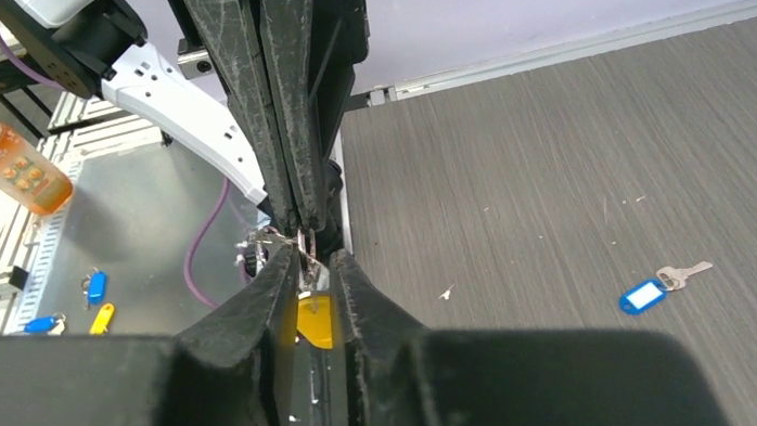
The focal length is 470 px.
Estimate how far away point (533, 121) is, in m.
0.621
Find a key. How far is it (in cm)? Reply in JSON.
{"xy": [674, 276], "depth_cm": 46.8}
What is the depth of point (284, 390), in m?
0.106
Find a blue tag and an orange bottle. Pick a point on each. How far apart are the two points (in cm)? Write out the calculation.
Blue tag: at (648, 293), depth: about 46.3 cm
Orange bottle: at (0, 155), depth: about 66.3 cm
Gap in the image plane: about 79.9 cm
Depth gap = 66.3 - 46.3 = 20.0 cm
Distance = sqrt(gap in the image plane^2 + depth gap^2) = sqrt(79.9^2 + 20.0^2) = 82.4 cm
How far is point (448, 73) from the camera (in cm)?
74.4
